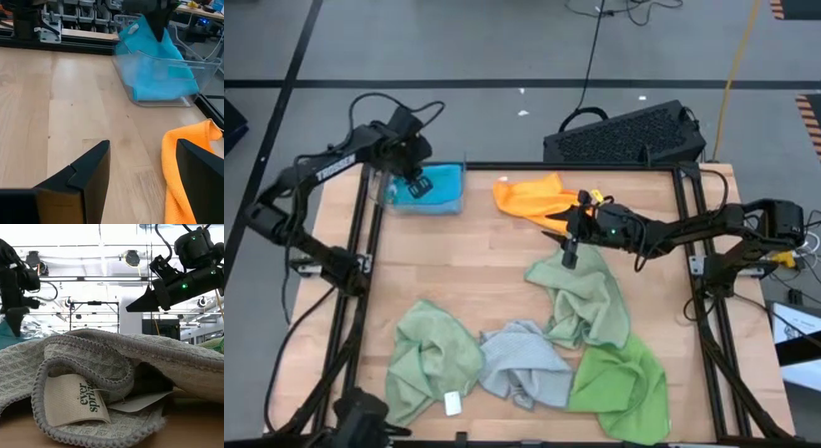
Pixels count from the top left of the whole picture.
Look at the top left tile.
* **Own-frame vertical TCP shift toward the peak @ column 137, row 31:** up
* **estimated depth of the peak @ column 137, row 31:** 0.421 metres
